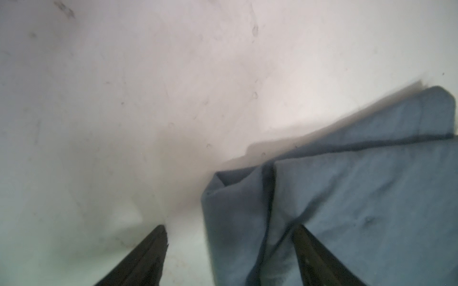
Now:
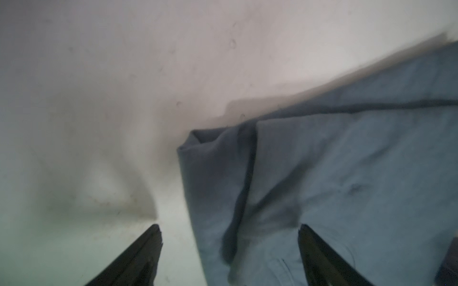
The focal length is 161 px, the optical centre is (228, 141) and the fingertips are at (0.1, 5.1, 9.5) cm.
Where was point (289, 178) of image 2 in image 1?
[306, 213]
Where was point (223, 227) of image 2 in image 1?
[246, 271]
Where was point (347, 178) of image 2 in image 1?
[360, 211]
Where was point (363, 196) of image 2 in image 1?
[378, 229]
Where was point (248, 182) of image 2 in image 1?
[268, 221]
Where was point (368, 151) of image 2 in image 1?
[376, 185]
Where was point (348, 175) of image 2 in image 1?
[361, 208]
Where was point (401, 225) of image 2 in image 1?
[421, 260]
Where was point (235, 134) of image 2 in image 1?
[259, 176]
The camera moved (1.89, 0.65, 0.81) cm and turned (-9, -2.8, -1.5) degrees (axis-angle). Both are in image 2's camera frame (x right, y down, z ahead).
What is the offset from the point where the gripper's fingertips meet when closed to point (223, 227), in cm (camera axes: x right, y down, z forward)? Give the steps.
Same point in image 1: (246, 271)
Lens distortion: small
Without the rotation = (246, 271) rotated by (9, 2.8, 1.5) degrees = (249, 235)
Shift in x = 249 − 223 = 26 px
Pixels from centre = 249 − 228 = 21 px
Depth = (focal length × move right − pixels from centre × move ahead) / shift = (161 × 1.89 − 21 × 0.81) / 26 = (304.29 − 17.01) / 26 = 287.28 / 26 = 11.0 cm
Right of the camera ≈ -0.3 cm
Down from the camera ≈ 5.5 cm
From the fingertips = (right, down, depth) − fingertips = (-0.3, 5.5, 11.0) − (0.1, 5.1, 9.5) = (-0.4, 0.4, 1.5) cm
Between the fingers? maybe
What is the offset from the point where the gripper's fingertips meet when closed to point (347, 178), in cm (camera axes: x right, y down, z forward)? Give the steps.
Same point in image 1: (360, 211)
Lens distortion: small, but non-square pixels can throw off triangulation
Depth by eye ≈ 10.2 cm
Right of the camera ≈ 7.6 cm
Down from the camera ≈ 2.2 cm
From the fingertips = (right, down, depth) − fingertips = (7.6, 2.2, 10.2) − (0.1, 5.1, 9.5) = (7.5, -2.9, 0.7) cm
Between the fingers? no
